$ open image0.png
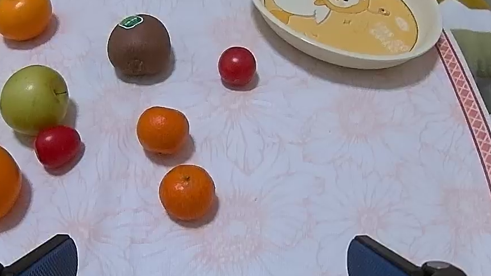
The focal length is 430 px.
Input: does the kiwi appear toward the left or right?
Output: left
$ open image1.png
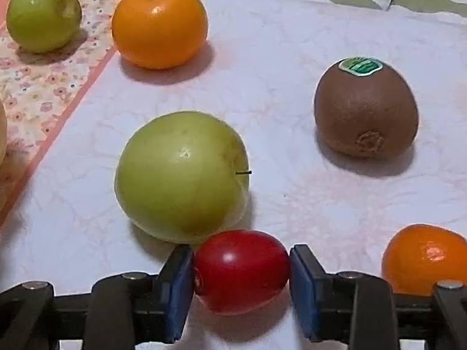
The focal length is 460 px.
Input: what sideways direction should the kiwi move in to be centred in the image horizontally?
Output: left
